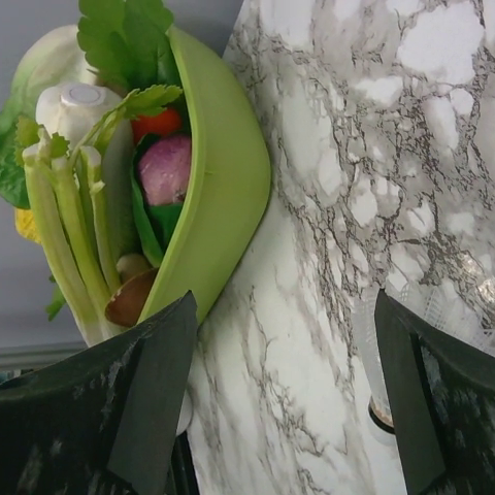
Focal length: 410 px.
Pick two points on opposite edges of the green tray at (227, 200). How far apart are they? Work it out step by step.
True span ≈ 25.1 cm
Edges: (198, 319), (224, 62)
Span in the image = √((224 - 198)² + (319 - 62)²) = 258 px
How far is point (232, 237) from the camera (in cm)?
33.5
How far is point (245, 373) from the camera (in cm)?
36.0
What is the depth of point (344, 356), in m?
0.260
